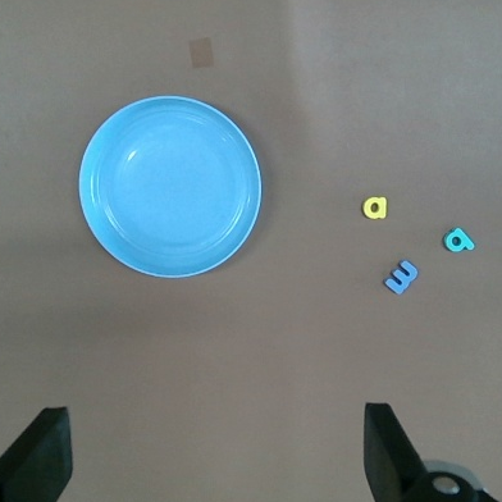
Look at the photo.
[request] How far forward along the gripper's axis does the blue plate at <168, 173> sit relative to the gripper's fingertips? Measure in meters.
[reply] 0.400 m.
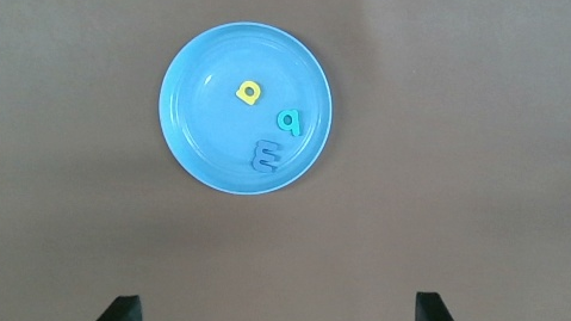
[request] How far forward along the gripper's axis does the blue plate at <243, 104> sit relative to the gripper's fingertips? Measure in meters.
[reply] 0.390 m.
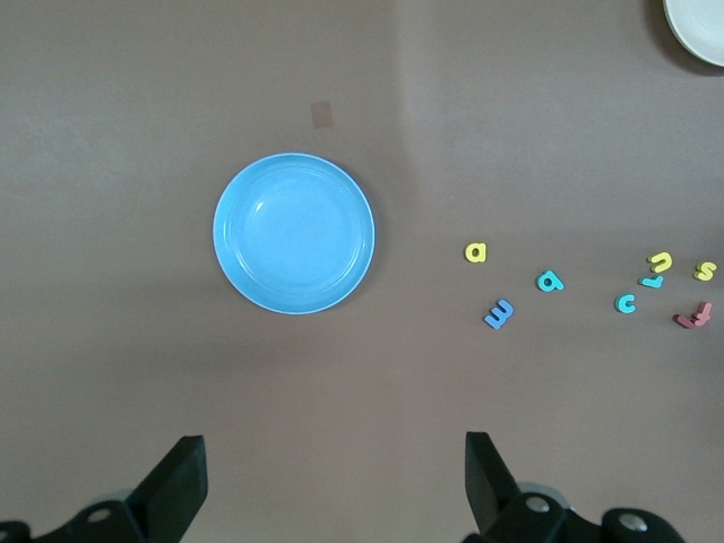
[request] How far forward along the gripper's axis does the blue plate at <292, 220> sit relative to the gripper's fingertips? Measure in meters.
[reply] 0.398 m.
